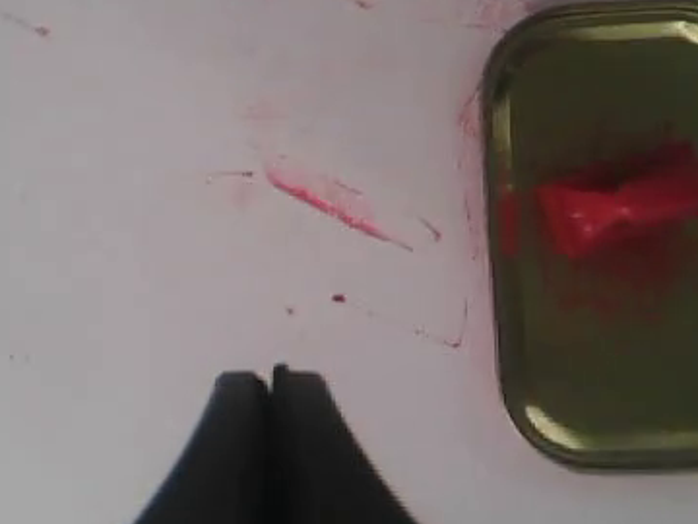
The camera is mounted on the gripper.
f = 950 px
Depth to the spot at pixel <74, 22>, please. In metres, please.
Approx. 0.293 m.
how far is the spot at pixel <477, 365> from the spot at pixel <80, 10> in real life
In metres, please.
Approx. 0.166 m.
Kindly provide the distance between the spot at pixel <543, 396> and the spot at pixel <74, 22>. In metres, please.
Approx. 0.184 m.
